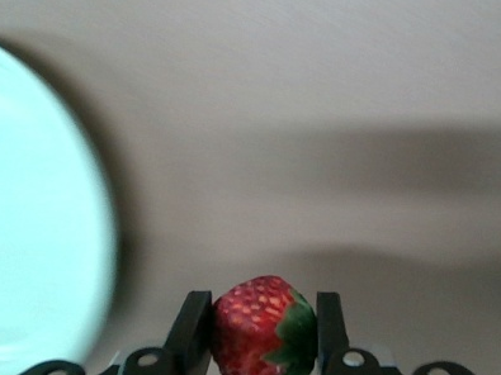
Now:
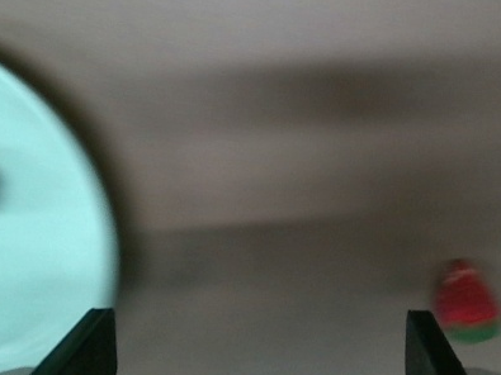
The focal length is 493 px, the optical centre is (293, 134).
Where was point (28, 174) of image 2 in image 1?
[47, 180]
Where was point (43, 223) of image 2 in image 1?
[54, 230]
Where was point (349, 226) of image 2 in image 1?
[348, 278]
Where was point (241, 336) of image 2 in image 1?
out of view
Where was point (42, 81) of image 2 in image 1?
[72, 95]
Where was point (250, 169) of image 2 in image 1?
[253, 204]
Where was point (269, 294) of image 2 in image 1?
hidden
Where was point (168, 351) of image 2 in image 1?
out of view
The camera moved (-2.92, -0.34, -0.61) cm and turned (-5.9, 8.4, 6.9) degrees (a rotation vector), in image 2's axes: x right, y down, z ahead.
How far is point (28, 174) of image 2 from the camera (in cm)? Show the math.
Match in image 1: (47, 180)
Lens distortion: small
Corrected for the turn = (47, 180) rotated by (5.9, -8.4, -6.9) degrees = (-43, 167)
Parallax in x = -43 - 28 = -71 px
Pixels from centre = -43 - 293 = -336 px
Depth = (focal length × move right - pixels from centre × move ahead) / parallax = (493 × (-2.92) - (-336) × (-0.61)) / (-71) = (-1439.56 - 204.96) / (-71) = -1644.52 / (-71) = 23.2 cm
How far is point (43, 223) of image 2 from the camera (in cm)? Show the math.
Match in image 1: (54, 230)
Lens distortion: small
Corrected for the turn = (54, 230) rotated by (5.9, -8.4, -6.9) degrees = (-25, 218)
Parallax in x = -25 - 43 = -68 px
Pixels from centre = -25 - 293 = -318 px
Depth = (focal length × move right - pixels from centre × move ahead) / parallax = (493 × (-2.92) - (-318) × (-0.61)) / (-68) = (-1439.56 - 193.98) / (-68) = -1633.54 / (-68) = 24.0 cm
